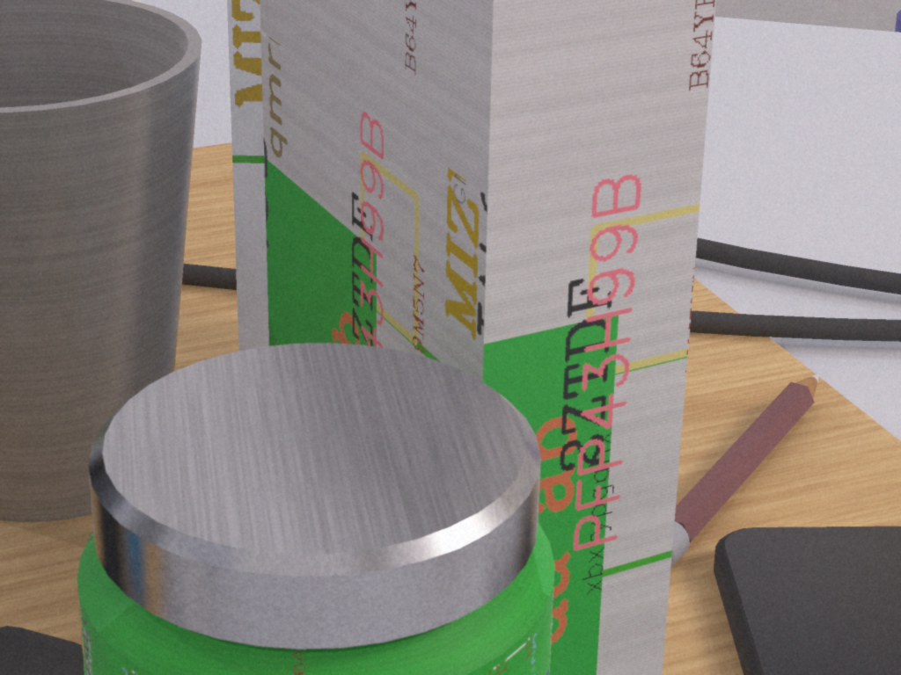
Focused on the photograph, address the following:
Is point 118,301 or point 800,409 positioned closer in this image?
point 118,301

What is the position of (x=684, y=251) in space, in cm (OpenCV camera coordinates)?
(3.9, -1.4, 33.4)

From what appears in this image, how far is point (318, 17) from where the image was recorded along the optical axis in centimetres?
35.4

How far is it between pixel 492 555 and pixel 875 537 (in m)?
0.211

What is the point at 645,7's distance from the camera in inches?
12.17

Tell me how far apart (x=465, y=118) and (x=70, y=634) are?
0.172 metres

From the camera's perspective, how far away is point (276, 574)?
249 mm

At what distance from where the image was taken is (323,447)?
27.3 cm

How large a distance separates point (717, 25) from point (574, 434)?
0.508 meters

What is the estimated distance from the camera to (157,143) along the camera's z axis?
1.416 feet

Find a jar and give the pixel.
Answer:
[316,522]

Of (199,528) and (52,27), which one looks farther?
(52,27)

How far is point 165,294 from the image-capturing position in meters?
0.457

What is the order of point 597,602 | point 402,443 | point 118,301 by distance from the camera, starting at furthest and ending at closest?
point 118,301, point 597,602, point 402,443

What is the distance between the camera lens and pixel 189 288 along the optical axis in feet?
1.902

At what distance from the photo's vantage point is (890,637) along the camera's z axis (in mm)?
416

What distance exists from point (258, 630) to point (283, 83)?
0.149m

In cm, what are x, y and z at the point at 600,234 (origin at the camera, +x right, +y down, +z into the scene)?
(2.4, -1.7, 32.3)
